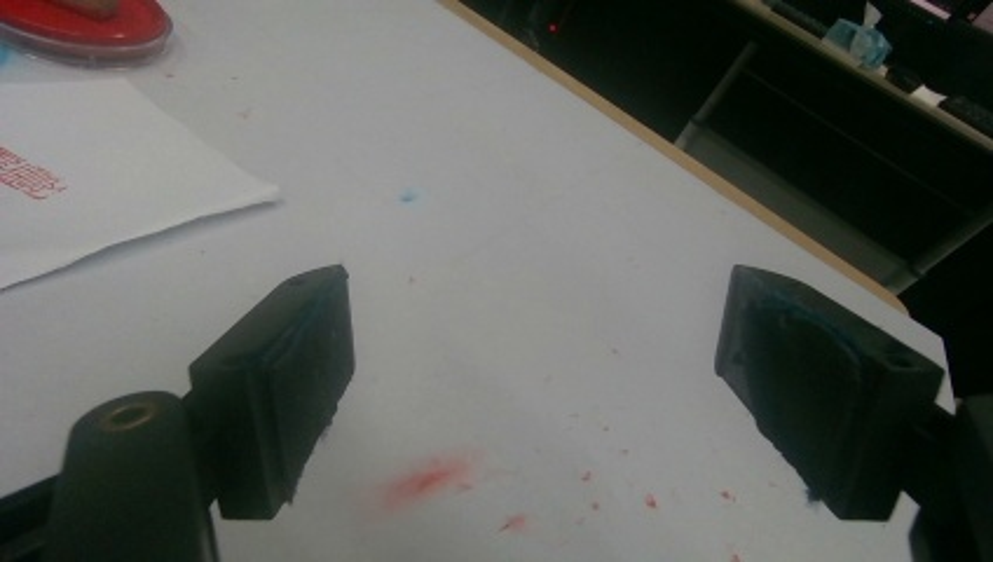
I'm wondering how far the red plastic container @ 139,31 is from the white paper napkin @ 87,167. about 3.8 inches
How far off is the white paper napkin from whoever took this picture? about 7.9 inches
